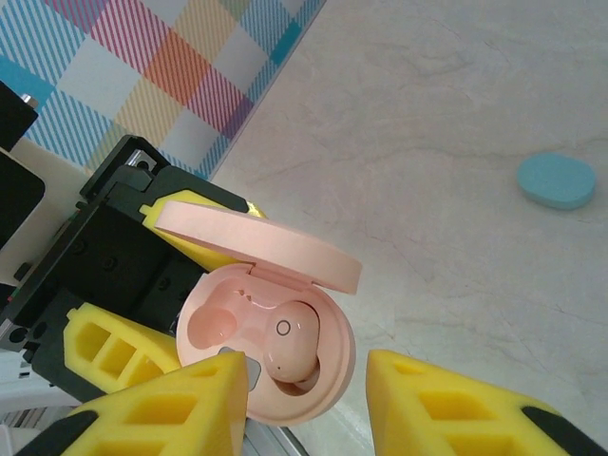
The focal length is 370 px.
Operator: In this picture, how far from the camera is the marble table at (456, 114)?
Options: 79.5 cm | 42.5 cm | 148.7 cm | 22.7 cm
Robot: 42.5 cm
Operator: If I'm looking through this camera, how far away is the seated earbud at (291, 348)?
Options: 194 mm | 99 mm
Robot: 99 mm
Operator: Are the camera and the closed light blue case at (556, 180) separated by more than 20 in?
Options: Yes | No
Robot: No
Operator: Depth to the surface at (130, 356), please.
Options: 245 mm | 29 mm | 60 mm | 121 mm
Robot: 121 mm
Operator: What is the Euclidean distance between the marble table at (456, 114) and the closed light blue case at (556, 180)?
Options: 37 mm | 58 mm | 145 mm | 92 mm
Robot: 145 mm
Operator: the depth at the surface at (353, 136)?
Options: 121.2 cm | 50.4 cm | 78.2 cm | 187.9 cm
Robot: 50.4 cm
